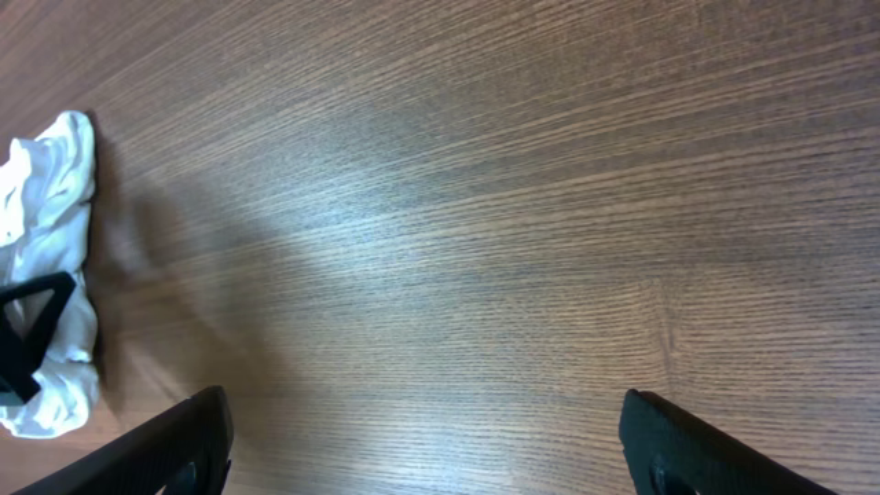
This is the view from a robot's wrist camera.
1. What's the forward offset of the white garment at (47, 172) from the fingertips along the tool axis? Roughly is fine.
9in
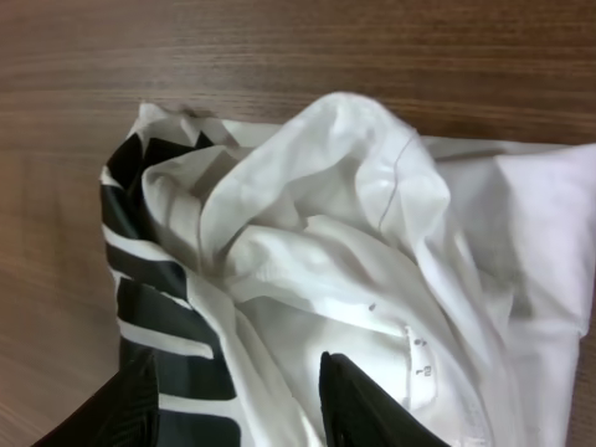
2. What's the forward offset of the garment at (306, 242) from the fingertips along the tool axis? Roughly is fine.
3in
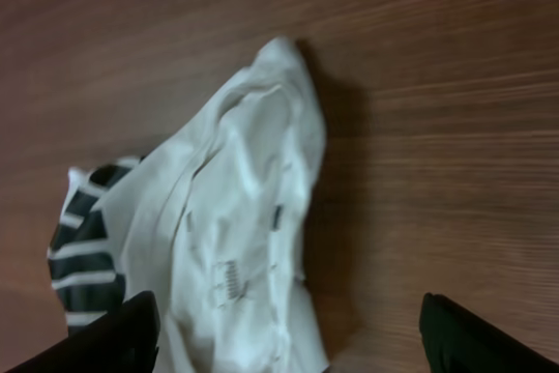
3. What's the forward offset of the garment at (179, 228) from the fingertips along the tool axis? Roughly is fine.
4in
